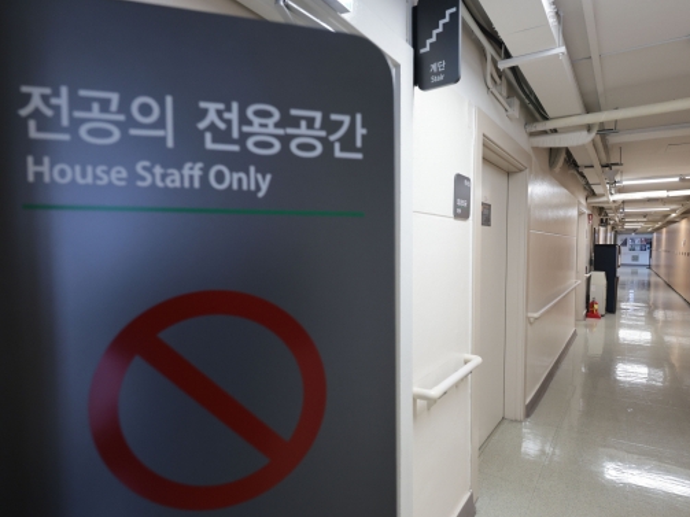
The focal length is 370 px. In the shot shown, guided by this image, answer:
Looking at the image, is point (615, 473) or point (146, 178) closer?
point (146, 178)

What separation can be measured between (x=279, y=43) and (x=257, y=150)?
20cm

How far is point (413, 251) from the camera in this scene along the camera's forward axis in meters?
1.67

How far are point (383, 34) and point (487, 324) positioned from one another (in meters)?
2.56

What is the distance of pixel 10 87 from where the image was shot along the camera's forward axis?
595 millimetres

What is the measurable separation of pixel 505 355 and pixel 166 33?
3.62 meters

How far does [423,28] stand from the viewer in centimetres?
154

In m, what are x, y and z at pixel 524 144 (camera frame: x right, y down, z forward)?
(1.71, -1.07, 3.37)

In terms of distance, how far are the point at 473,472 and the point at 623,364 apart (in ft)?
13.1

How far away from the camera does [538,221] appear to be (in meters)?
3.83

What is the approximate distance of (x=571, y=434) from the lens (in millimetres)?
3154

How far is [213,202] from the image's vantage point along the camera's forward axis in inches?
26.5

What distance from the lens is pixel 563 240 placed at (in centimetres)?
531

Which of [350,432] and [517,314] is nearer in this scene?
[350,432]

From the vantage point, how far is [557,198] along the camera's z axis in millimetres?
4790

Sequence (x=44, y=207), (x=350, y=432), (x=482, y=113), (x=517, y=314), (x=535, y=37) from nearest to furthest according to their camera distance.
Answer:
(x=44, y=207)
(x=350, y=432)
(x=535, y=37)
(x=482, y=113)
(x=517, y=314)

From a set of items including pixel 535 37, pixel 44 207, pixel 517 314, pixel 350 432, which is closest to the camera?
pixel 44 207

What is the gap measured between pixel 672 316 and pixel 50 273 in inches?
439

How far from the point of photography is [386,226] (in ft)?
2.52

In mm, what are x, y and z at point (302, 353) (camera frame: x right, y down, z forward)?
(-78, 183, 727)

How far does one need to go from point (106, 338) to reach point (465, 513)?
95.1 inches

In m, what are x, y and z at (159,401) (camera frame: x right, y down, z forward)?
(-0.30, 0.24, 0.65)

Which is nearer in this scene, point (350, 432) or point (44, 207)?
point (44, 207)
